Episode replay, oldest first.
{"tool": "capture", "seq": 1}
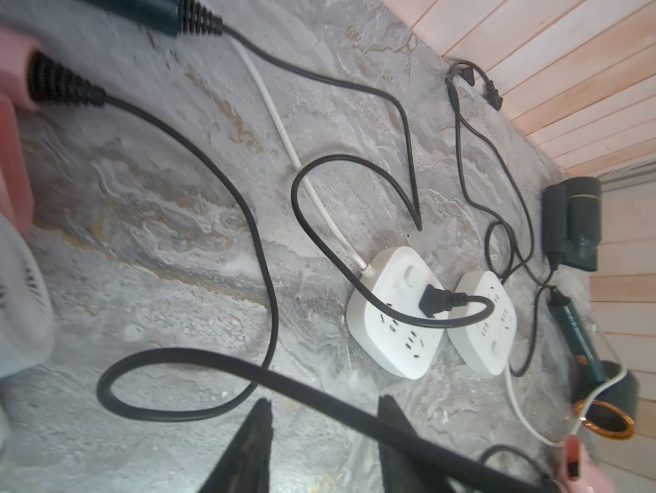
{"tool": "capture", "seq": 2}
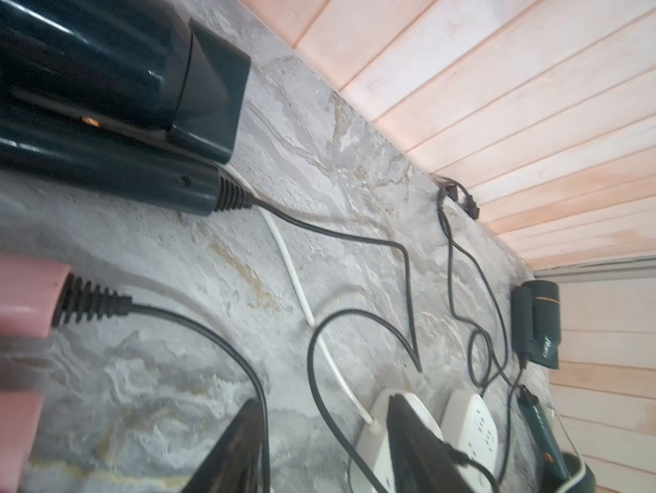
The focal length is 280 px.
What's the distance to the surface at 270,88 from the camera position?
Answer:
Roughly 25.1 centimetres from the viewpoint.
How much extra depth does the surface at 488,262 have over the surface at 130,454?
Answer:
It's 36.7 centimetres farther away.
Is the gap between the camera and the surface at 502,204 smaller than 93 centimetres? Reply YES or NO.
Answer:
YES
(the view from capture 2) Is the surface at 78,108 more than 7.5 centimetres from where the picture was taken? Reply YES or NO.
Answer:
YES
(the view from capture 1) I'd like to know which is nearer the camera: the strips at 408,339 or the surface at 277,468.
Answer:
That's the surface at 277,468.
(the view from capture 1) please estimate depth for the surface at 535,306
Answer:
Estimated at 45.2 centimetres.
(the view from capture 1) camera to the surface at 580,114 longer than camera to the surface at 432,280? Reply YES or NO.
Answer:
YES
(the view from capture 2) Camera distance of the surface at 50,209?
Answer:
About 14.3 centimetres.
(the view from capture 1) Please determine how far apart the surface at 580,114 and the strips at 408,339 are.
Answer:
Close to 55.5 centimetres.
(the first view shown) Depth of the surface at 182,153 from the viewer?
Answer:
19.2 centimetres, roughly.
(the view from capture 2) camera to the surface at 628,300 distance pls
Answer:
Somewhere near 64.5 centimetres.
